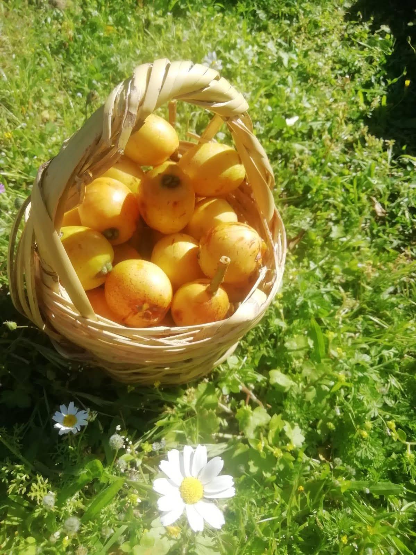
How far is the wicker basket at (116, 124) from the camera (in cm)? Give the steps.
Opposite edges: (159, 58), (159, 383)
True size ≈ 18.0 cm
Apparent size = 383 - 58 = 325 px
Focal length ≈ 440 px
Distance = focal length × true size / apparent size = 440 × 18.0 / 325 = 24.4 cm
